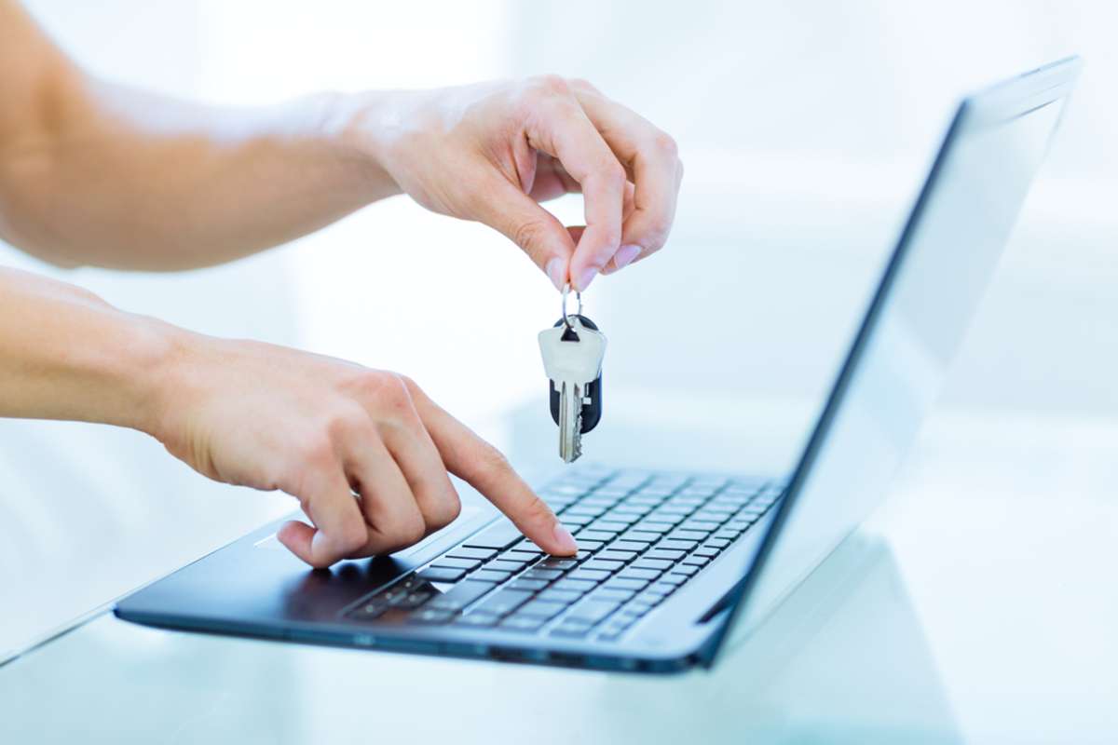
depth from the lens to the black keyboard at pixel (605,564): 86 centimetres
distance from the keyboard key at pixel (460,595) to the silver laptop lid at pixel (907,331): 20 centimetres
